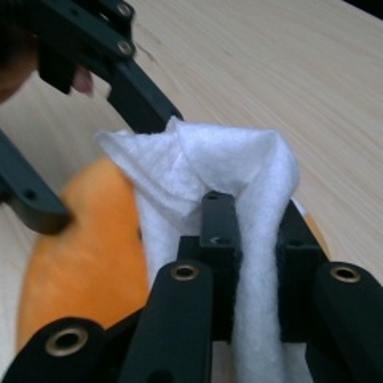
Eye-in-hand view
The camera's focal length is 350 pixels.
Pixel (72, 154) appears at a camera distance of 27.9 cm.
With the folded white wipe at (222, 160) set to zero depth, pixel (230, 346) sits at -3.5 cm.
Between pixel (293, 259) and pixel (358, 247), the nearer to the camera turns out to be pixel (293, 259).
